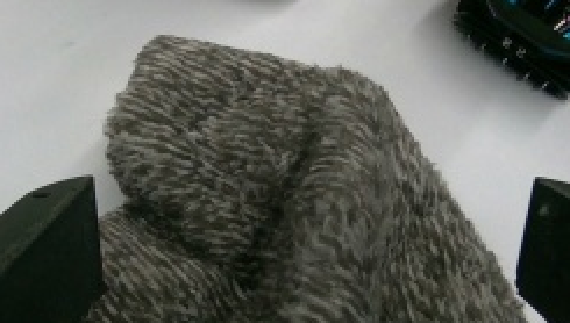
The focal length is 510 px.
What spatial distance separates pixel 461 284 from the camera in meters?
0.134

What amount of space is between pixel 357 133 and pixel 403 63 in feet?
0.373

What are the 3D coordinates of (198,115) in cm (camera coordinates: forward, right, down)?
(14.5, -2.5, -1.3)

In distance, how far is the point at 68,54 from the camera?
20.9 cm

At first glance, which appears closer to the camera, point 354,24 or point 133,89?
point 133,89

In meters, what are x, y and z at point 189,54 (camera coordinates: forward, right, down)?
(0.149, -0.028, -0.032)

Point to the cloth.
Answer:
[285,273]

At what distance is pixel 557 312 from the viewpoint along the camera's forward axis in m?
0.089

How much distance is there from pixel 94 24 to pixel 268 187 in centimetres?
13.3

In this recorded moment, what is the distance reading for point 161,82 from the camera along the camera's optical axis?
143 mm

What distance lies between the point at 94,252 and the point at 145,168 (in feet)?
0.138

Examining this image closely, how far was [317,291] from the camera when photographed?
0.090 metres

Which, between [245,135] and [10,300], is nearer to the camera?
[10,300]

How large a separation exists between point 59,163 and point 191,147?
0.074 metres

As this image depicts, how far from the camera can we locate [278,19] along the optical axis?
228mm

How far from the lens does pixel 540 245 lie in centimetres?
9.3

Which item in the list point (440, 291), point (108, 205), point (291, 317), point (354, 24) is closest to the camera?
point (291, 317)

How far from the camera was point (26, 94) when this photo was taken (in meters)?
0.198
